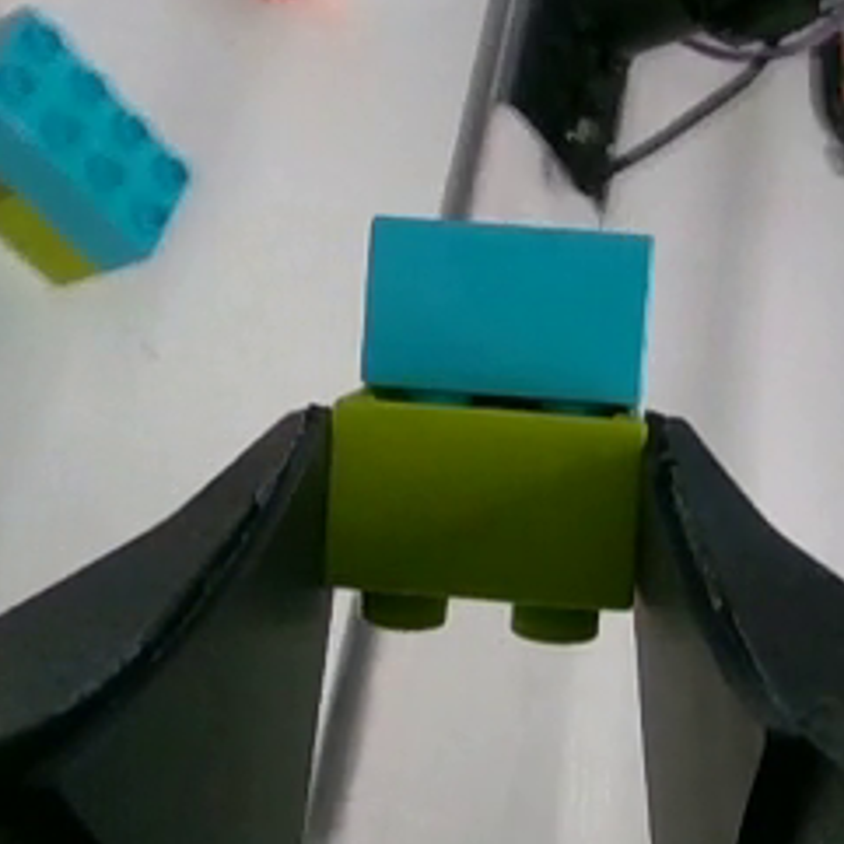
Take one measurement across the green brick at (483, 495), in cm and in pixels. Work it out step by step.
Actual size ≈ 1.9 cm
Edges: (475, 596), (491, 408)
Size in the image = √((491 − 475)² + (596 − 408)²) = 189 px
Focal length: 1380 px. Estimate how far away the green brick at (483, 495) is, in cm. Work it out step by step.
Depth = focal length × actual size / size in the image = 1380 × 1.9 / 189 = 13.9 cm
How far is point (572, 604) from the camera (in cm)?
13.9
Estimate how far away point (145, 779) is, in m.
0.074
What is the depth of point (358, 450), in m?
0.139
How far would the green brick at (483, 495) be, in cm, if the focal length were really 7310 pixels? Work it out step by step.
Depth = focal length × actual size / size in the image = 7310 × 1.9 / 189 = 73.5 cm
